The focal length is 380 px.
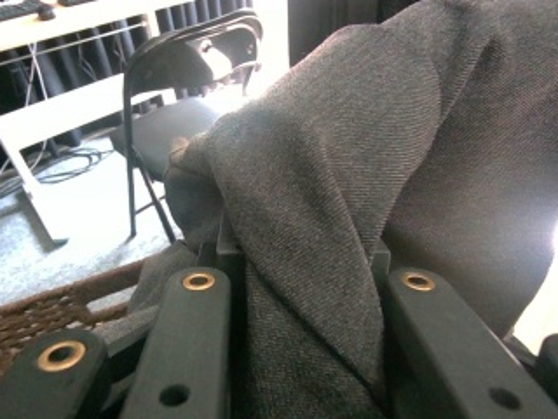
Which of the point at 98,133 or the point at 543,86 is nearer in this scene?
the point at 543,86

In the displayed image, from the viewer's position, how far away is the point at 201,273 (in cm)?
7.6

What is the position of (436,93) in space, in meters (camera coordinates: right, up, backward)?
(0.034, 0.025, -0.085)

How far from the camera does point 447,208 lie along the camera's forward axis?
0.337 feet

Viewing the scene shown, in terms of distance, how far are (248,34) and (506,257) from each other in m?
0.974

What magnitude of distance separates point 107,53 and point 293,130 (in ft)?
6.640

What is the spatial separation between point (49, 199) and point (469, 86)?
1838 millimetres

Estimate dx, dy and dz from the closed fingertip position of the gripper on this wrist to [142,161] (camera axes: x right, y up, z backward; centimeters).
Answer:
(-36.8, 13.6, -87.5)

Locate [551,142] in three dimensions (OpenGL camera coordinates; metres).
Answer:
(0.067, 0.017, -0.098)

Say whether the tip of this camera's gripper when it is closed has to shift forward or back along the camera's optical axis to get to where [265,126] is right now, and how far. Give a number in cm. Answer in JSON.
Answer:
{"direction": "back", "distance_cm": 3.2}

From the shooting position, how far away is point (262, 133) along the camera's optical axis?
82 millimetres

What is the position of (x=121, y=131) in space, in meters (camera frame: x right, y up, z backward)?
(-0.502, 0.247, -1.166)

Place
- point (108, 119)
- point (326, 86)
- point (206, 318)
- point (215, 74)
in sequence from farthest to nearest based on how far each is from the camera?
1. point (108, 119)
2. point (215, 74)
3. point (326, 86)
4. point (206, 318)

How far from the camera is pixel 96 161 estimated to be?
183.8cm

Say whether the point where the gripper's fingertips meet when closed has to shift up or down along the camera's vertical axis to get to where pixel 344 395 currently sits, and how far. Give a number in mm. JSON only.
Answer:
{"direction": "down", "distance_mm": 26}

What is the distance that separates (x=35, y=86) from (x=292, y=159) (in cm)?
196.5

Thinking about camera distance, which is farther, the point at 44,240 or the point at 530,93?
the point at 44,240

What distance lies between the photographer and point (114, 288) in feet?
1.165

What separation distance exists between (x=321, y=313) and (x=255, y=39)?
1016 mm

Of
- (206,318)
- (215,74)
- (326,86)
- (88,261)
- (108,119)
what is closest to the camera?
(206,318)

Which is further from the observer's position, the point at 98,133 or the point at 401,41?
the point at 98,133

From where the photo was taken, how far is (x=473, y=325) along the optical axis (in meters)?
0.064

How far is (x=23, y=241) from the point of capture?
4.674 ft

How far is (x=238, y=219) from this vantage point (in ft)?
0.258

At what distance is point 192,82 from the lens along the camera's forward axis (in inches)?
37.34

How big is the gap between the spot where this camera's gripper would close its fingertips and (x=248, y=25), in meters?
0.948

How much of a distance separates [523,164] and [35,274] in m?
1.539
